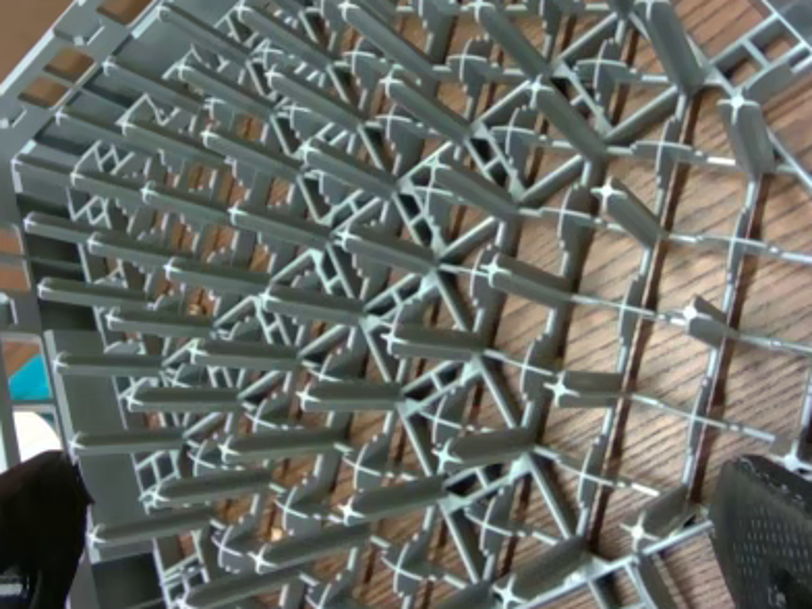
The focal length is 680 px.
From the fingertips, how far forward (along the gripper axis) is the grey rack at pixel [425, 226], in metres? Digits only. 0.273
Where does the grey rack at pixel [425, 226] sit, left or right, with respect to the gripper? right
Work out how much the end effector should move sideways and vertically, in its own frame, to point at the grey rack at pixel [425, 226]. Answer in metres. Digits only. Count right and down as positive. [0.013, 0.076]
